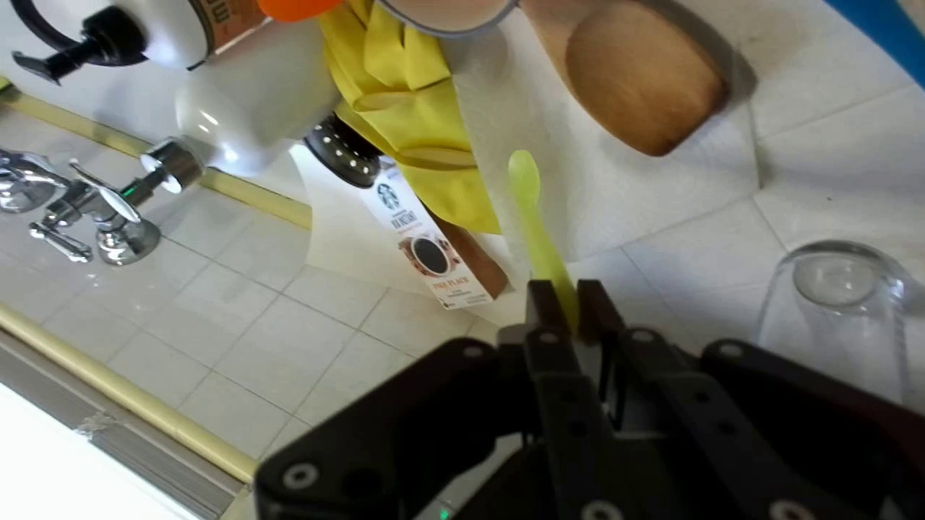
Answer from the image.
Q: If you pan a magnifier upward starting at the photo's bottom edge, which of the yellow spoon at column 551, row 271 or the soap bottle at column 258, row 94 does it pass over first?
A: the yellow spoon
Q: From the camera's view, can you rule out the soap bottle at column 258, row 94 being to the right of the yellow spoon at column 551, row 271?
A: yes
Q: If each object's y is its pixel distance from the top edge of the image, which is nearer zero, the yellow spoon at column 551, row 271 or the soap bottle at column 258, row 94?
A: the soap bottle
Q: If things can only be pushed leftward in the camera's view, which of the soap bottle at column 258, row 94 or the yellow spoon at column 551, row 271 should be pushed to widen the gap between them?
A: the soap bottle
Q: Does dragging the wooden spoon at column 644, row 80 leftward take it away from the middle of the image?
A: no
